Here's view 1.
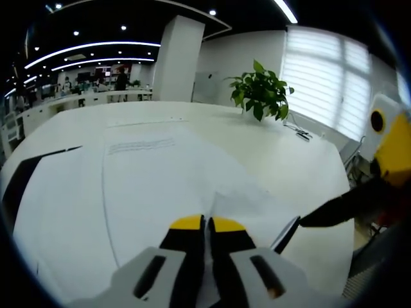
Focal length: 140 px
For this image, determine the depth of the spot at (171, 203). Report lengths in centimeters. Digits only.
12.7

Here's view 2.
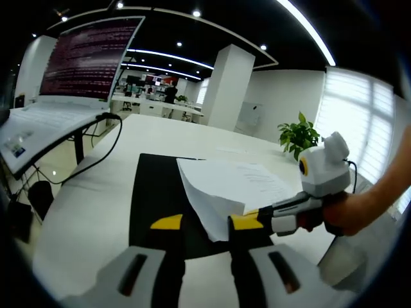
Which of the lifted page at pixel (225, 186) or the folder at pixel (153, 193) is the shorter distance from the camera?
folder

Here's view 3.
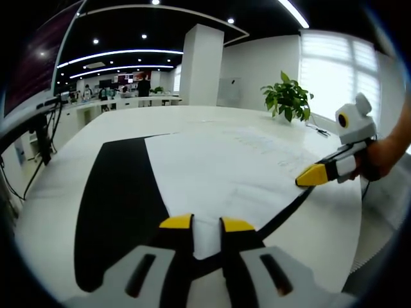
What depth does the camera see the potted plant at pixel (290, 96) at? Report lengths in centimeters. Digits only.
72.5

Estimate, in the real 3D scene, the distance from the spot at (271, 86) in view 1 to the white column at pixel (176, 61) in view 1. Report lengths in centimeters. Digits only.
236.8

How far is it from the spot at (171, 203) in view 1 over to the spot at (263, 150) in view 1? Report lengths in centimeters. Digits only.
28.9

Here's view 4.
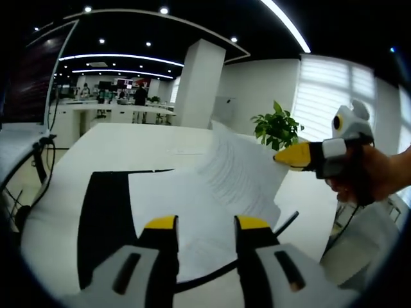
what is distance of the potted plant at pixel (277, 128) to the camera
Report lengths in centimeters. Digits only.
82.2

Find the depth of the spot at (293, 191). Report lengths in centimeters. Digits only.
41.1

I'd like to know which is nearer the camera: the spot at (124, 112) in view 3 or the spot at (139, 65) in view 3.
spot at (124, 112) in view 3

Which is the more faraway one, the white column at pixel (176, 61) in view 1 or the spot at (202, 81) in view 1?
spot at (202, 81) in view 1

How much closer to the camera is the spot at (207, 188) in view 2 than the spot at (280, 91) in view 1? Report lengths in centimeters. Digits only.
32.1

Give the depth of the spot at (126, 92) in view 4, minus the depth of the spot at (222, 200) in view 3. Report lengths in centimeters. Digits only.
373.8

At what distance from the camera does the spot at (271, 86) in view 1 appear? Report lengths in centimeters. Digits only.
61.6

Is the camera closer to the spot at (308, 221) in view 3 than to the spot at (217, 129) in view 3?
yes

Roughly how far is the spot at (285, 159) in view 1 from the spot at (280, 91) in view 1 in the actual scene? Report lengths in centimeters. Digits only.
53.6

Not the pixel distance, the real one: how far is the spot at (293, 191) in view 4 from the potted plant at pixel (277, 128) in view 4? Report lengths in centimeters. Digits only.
54.1

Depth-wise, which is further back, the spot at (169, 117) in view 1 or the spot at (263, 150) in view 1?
spot at (169, 117) in view 1

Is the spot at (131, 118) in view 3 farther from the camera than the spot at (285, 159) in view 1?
yes

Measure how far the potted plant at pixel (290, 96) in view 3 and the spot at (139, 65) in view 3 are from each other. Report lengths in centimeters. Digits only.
688.5

